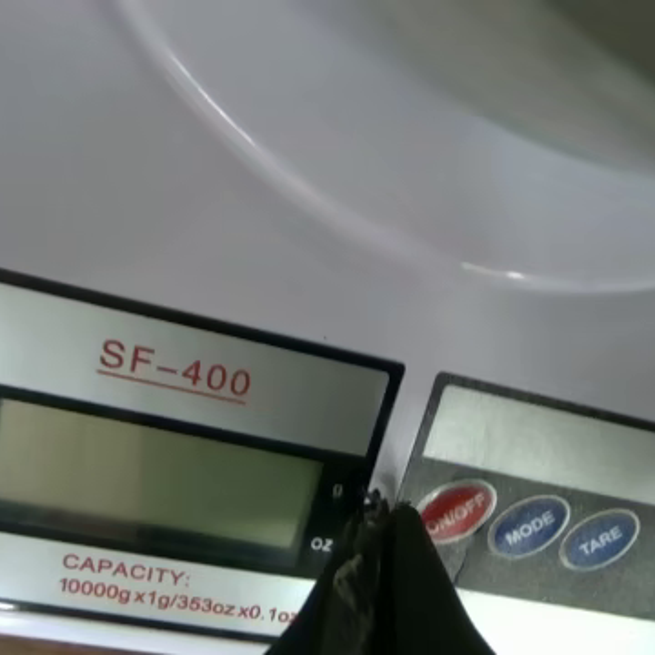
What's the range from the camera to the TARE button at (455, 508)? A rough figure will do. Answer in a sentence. I'd say 10cm.
